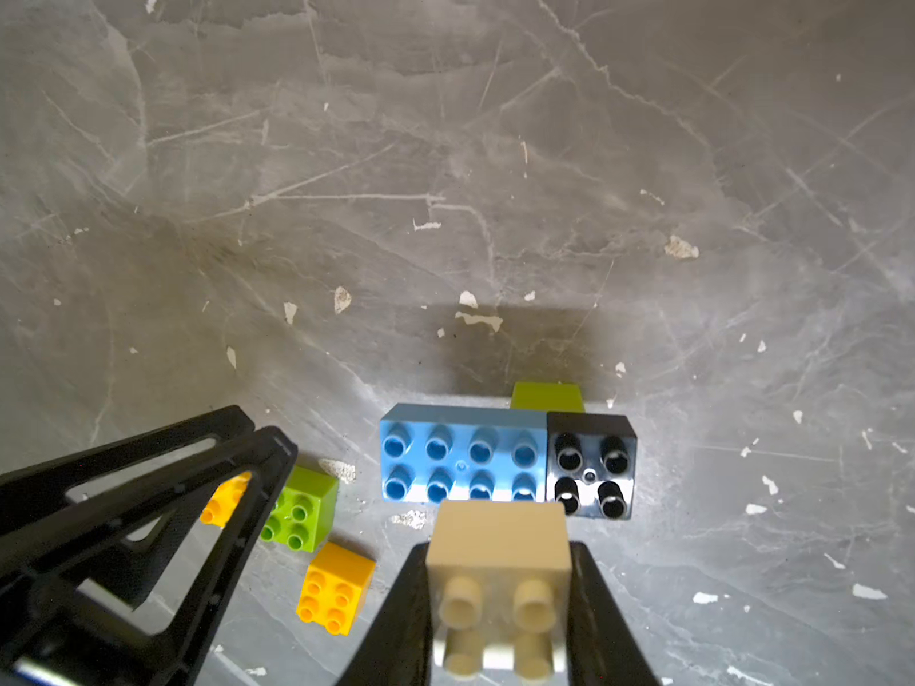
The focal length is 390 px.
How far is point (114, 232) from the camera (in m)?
0.21
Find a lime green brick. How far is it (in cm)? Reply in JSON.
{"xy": [299, 522], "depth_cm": 20.6}
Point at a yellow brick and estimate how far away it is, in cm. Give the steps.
Location: (341, 573)
Edges: (305, 577), (363, 602)
Span in the image = √((363 - 305)² + (602 - 577)²) = 63 px
Actual span ≈ 3.4 cm
Depth = focal length · actual span / span in the image = 390 · 3.4 / 63 = 21.0 cm
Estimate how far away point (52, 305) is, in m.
0.22
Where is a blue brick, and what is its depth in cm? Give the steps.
Location: (459, 453)
Edges: (381, 452), (546, 458)
Span in the image = √((546 - 381)² + (458 - 452)²) = 165 px
Actual span ≈ 6.1 cm
Depth = focal length · actual span / span in the image = 390 · 6.1 / 165 = 14.4 cm
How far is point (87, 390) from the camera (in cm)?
22.9
